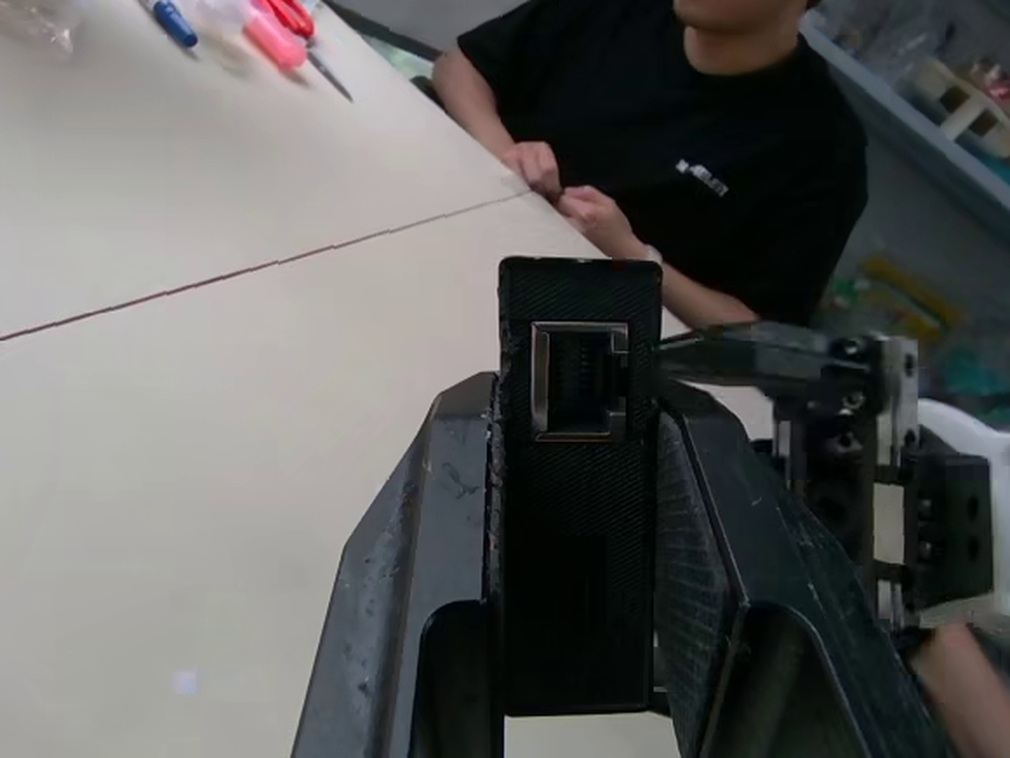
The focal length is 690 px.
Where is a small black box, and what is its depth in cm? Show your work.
Position in the image: (578, 478)
Opposite edges: (567, 713), (576, 259)
Apparent span = √((576 - 567)² + (713 - 259)²) = 454 px
Physical span ≈ 5.9 cm
Depth = focal length · physical span / apparent span = 690 · 5.9 / 454 = 9.0 cm
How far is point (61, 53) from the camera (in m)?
0.314
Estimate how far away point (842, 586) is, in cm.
6.1
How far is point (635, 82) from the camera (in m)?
0.833
